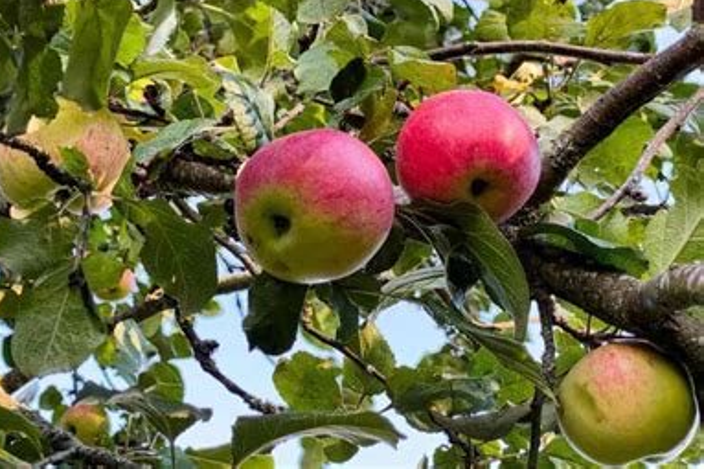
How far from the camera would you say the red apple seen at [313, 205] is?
73.8cm
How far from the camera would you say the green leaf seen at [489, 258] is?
73.7cm
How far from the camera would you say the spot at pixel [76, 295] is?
77.2cm
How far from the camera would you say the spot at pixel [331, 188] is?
73.2cm
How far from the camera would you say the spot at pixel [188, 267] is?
79.9cm
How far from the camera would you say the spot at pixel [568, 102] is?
101.1cm
